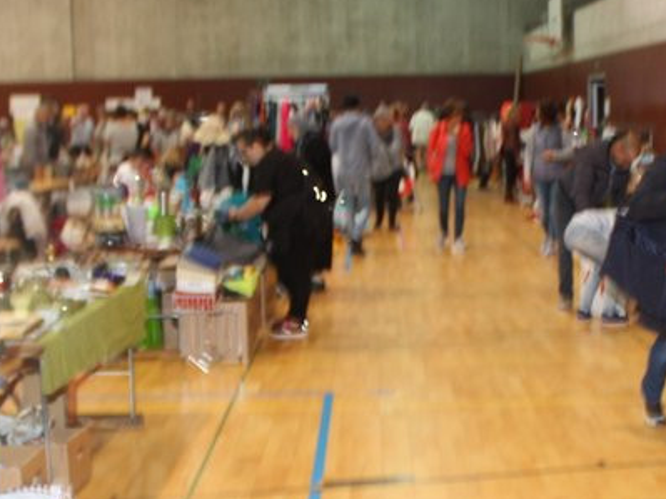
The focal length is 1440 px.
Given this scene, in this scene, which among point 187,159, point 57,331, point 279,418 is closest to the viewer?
point 57,331

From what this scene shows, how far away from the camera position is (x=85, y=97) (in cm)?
2676

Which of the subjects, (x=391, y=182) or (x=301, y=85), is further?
(x=301, y=85)

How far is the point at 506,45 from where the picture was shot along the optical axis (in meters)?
26.9

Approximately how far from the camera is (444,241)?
16.0m

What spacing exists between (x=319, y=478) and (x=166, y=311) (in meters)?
3.34

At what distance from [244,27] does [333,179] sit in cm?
1292

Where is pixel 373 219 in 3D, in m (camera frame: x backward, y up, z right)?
(-18.88, 0.39, 0.53)

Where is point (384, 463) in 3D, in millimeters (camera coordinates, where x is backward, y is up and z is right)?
(-6683, -1000, 242)

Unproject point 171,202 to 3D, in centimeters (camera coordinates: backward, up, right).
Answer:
(-1047, 33, -115)

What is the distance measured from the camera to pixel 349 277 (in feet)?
44.0

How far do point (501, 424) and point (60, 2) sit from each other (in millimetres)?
20773

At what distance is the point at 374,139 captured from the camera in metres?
15.0

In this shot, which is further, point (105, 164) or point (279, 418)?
point (105, 164)

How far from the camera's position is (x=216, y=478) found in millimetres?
6494

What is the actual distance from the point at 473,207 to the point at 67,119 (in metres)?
5.95

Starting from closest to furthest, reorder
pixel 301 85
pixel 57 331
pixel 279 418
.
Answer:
pixel 57 331 → pixel 279 418 → pixel 301 85

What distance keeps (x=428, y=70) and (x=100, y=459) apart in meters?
20.6

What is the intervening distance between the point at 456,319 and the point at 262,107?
10.5 metres

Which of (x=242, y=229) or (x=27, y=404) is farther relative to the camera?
(x=242, y=229)

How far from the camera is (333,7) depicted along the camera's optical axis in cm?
2664

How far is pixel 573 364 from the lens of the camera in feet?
29.1

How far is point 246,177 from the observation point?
1161 cm
